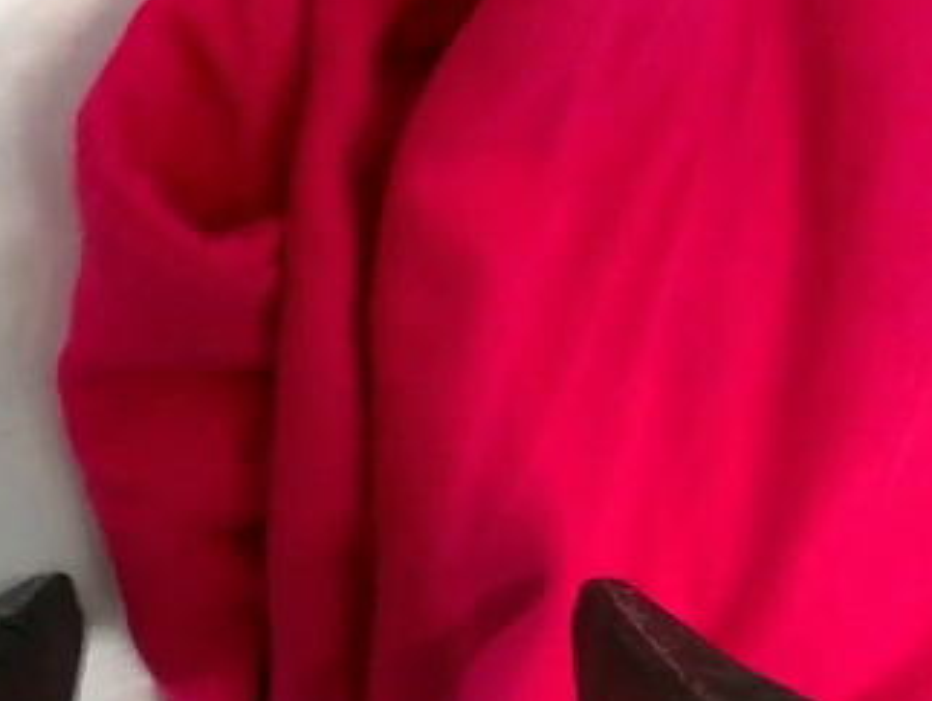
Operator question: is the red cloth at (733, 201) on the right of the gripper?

yes

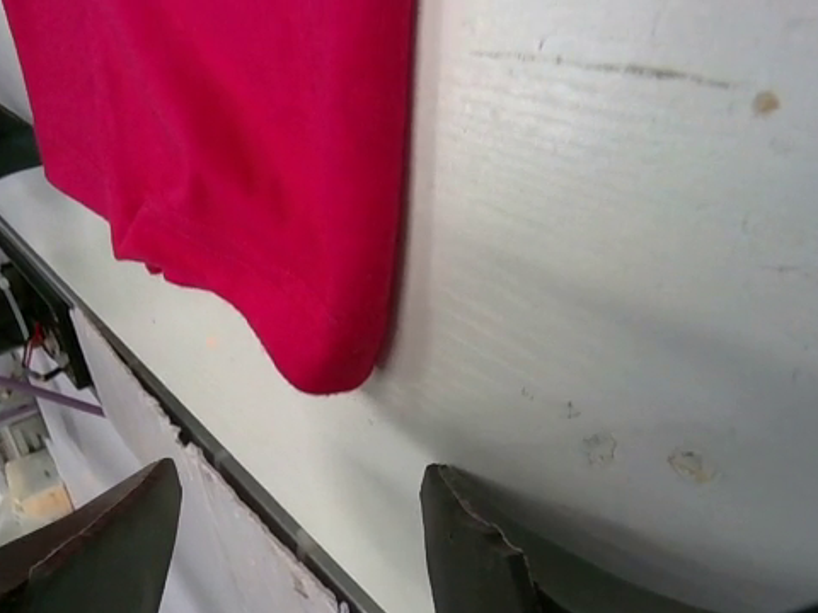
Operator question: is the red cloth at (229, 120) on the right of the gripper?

no

